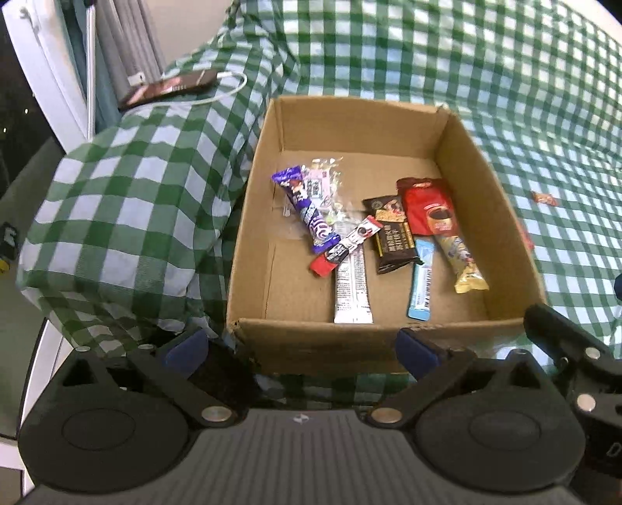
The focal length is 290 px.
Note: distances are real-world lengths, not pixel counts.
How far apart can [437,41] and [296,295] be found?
64.2 centimetres

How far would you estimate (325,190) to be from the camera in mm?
374

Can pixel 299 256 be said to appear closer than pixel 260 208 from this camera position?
No

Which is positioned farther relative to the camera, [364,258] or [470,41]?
[470,41]

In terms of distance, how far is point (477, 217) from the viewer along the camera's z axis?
317 millimetres

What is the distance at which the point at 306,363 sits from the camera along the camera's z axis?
0.260m

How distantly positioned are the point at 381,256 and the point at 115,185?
30.2cm

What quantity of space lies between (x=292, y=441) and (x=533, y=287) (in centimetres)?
26.8

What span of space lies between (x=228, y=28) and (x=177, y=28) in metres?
0.333

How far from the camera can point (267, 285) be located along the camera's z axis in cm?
31.5

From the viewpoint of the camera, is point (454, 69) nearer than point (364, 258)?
No

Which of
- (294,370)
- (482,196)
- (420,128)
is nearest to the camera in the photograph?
(294,370)

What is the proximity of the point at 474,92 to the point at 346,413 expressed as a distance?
769 mm

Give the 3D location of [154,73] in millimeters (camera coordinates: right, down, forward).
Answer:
(-497, -624, 724)

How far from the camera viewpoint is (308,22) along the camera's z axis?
490 mm

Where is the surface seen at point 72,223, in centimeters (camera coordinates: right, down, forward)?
(-22.6, -3.6, 21.4)

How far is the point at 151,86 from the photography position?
14.03 inches

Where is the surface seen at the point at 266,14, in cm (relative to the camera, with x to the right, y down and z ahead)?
(-8.3, -54.7, 46.9)

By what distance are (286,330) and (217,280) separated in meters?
0.155

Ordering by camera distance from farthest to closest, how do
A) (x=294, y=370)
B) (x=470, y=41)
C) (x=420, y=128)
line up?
(x=470, y=41), (x=420, y=128), (x=294, y=370)

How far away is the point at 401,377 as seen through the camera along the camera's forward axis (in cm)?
29.0

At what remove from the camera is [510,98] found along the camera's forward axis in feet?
1.664

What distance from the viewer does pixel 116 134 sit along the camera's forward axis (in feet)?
0.927
